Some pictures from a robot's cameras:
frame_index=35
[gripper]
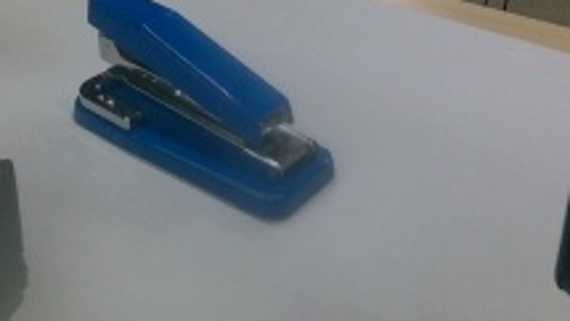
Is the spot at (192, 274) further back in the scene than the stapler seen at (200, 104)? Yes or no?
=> No
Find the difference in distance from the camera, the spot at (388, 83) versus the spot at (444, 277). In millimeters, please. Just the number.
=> 120
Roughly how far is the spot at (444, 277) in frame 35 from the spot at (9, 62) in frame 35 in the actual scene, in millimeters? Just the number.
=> 273
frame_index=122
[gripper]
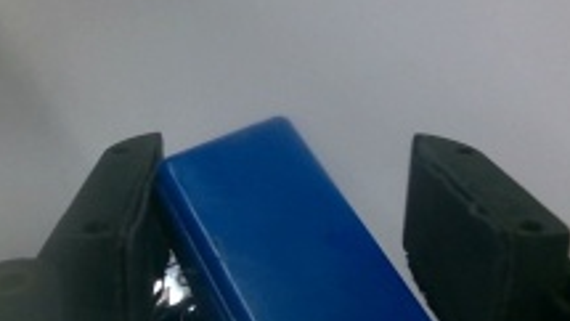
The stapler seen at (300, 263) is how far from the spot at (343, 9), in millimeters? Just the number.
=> 145
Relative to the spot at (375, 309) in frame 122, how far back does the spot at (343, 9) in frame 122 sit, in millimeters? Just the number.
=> 130
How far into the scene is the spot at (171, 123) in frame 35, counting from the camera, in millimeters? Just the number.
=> 263
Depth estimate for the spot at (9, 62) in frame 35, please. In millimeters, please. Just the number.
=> 335
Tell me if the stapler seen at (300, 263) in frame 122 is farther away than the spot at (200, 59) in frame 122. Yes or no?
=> No
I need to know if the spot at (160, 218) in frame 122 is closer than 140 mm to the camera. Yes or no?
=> Yes
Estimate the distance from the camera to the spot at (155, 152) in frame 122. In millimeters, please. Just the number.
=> 87
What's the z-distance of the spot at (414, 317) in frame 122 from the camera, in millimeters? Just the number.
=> 73
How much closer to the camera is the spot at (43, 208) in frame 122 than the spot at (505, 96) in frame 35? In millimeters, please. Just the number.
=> 187
